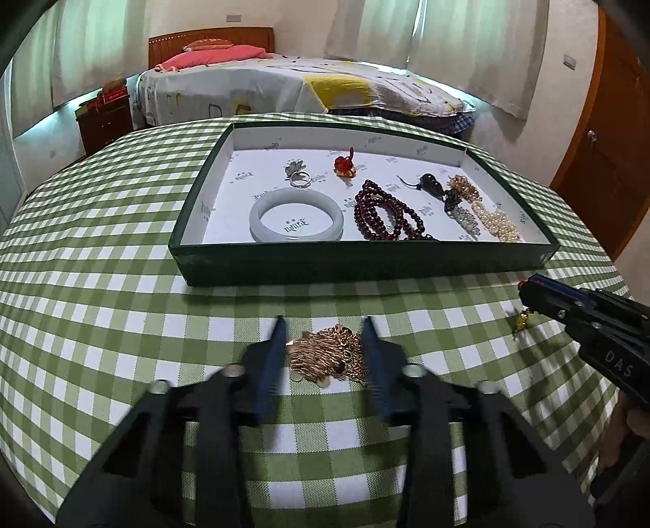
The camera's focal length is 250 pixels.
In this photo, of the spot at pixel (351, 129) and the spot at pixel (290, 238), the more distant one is the spot at pixel (351, 129).
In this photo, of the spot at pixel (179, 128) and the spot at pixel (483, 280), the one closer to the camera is the spot at pixel (483, 280).
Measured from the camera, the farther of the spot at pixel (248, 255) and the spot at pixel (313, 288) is the spot at pixel (313, 288).
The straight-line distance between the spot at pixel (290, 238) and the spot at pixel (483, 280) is 0.152m.
